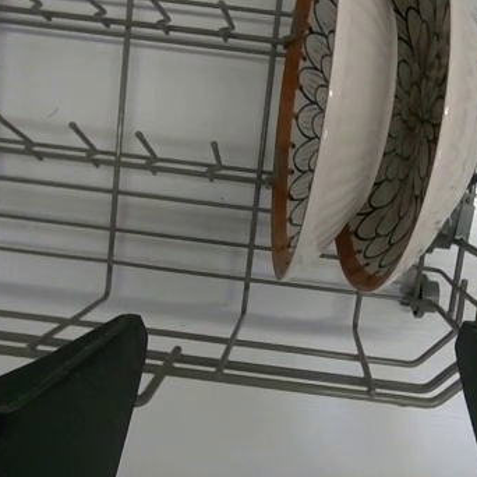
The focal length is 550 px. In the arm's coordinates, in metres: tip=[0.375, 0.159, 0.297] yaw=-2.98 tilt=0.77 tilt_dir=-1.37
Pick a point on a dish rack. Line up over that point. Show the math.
Dish rack: pixel (25, 42)
Where the gripper would land: (308, 270)
Gap right in the picture ≈ -0.225 m
Gap up in the picture ≈ 0.161 m
Picture right, in the arm's axes = (cos(yaw), sin(yaw)) = (cos(-2.98), sin(-2.98)) = (-0.987, -0.161)
Picture up, in the arm's axes = (-sin(yaw), cos(yaw)) = (0.161, -0.987)
Move = gap right × picture right + gap up × picture up = -0.225 × (-0.987, -0.161) + 0.161 × (0.161, -0.987) = (0.248, -0.123) m
Goal = tip + move = (0.375, 0.159) + (0.248, -0.123) = (0.623, 0.036) m
Length of the move = √(0.248² + (-0.123)²) = 0.277 m
Lined up to begin with (within 0.02 m)? 0.277 ≥ 0.02, so no
